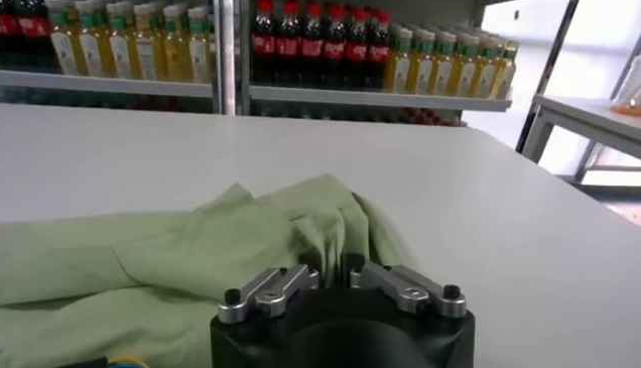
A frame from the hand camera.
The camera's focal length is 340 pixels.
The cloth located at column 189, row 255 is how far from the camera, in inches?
Close to 8.8 inches.
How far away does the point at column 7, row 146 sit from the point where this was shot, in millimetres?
Depth: 369 millimetres.
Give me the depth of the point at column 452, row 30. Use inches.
It's 46.0 inches away.
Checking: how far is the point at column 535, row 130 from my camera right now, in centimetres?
It's roughly 100.8 centimetres from the lens.
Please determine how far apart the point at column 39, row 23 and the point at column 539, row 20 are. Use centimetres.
Roughly 191.5 centimetres.
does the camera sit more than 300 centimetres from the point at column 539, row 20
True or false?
False
